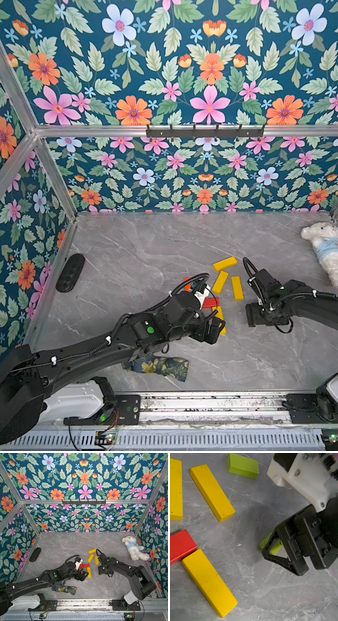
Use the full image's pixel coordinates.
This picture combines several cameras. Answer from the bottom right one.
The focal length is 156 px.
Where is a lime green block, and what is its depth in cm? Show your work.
Pixel: (243, 465)
Edge pixels: (227, 461), (259, 471)
Apparent size = sqrt((259 - 227)**2 + (471 - 461)**2) = 34 px
True size ~ 6.3 cm
Distance = focal length * true size / apparent size = 156 * 6.3 / 34 = 28.9 cm
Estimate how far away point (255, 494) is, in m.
0.31
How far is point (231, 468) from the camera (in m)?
0.29
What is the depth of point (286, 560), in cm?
20.8
